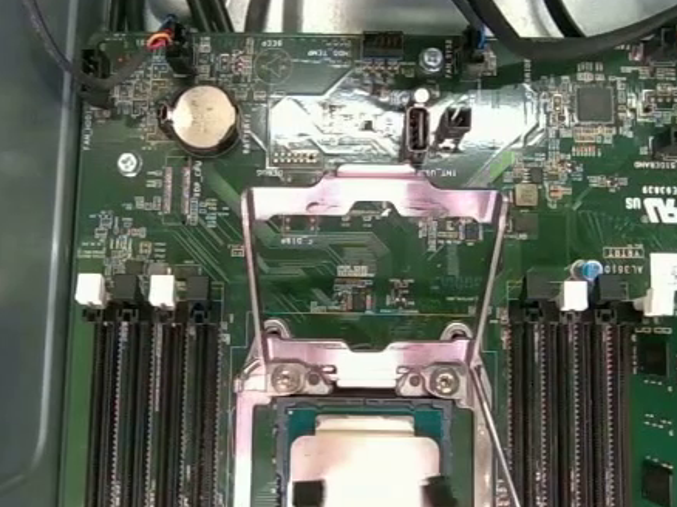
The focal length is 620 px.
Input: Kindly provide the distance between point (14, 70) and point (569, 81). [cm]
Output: 16.2 centimetres
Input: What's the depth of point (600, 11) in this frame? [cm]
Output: 21.1 centimetres
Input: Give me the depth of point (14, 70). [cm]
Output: 15.9 centimetres
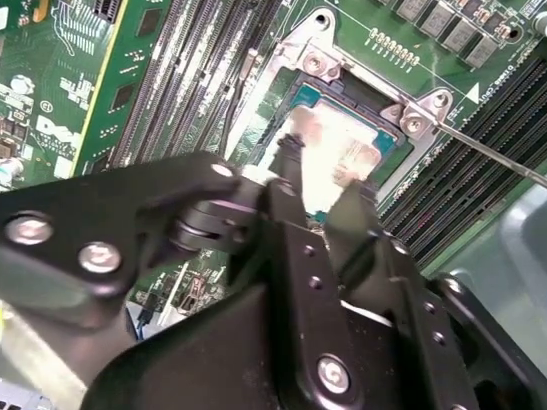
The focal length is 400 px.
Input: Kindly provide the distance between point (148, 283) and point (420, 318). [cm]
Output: 17.9 centimetres
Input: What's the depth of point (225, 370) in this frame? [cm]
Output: 6.2 centimetres
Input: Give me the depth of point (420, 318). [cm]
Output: 8.6 centimetres
